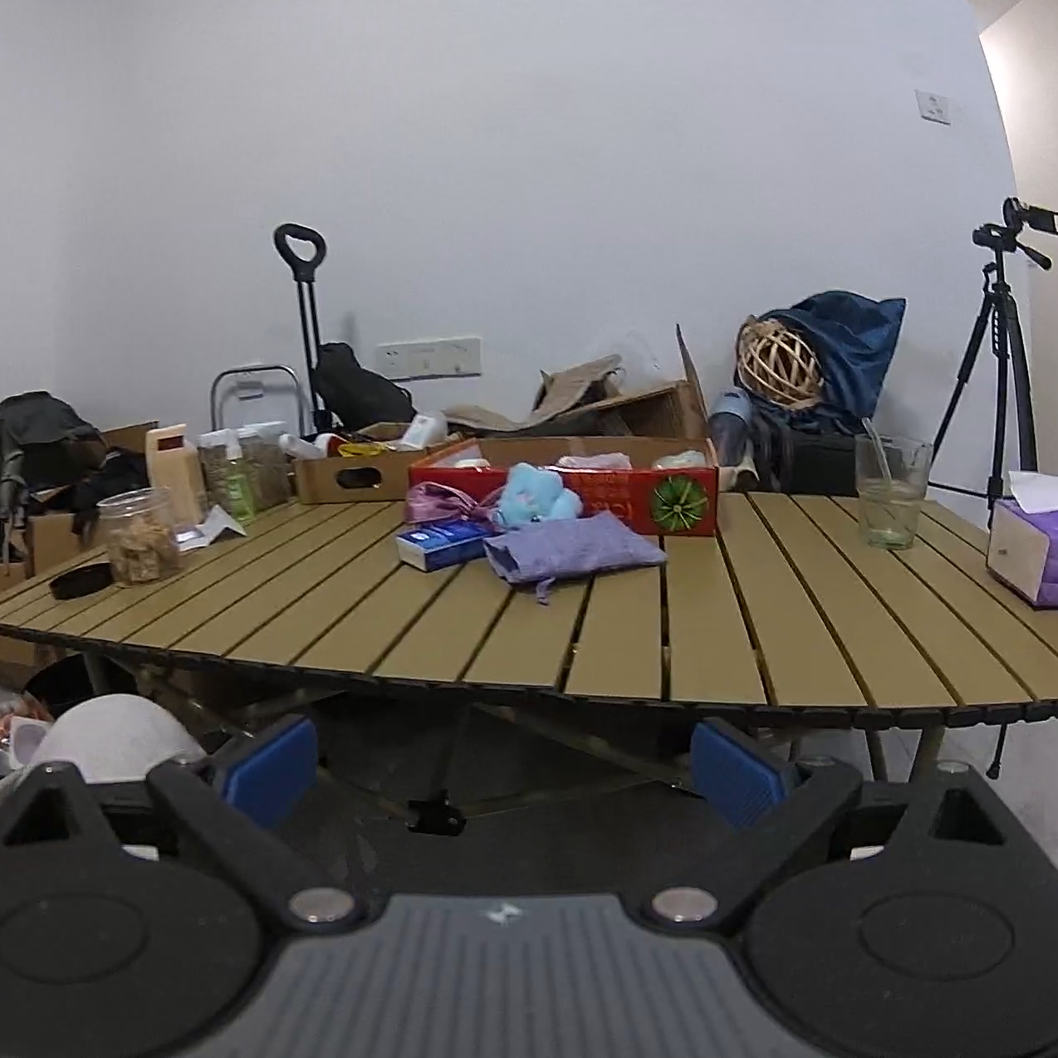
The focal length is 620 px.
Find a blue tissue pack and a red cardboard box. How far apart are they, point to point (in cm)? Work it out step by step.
Blue tissue pack: at (447, 542), depth ≈ 54.7 cm
Red cardboard box: at (654, 501), depth ≈ 59.5 cm
Gap across the image ≈ 20.3 cm
Depth gap = 59.5 - 54.7 = 4.8 cm
Total distance = sqrt(gap across the image^2 + depth gap^2) = sqrt(20.3^2 + 4.8^2) = 20.9 cm
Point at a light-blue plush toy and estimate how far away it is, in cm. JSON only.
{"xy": [535, 493], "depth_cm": 56.4}
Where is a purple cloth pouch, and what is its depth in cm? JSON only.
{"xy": [539, 553], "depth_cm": 49.2}
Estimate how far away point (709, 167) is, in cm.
109.4
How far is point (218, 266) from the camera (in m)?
1.385
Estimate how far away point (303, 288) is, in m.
1.129
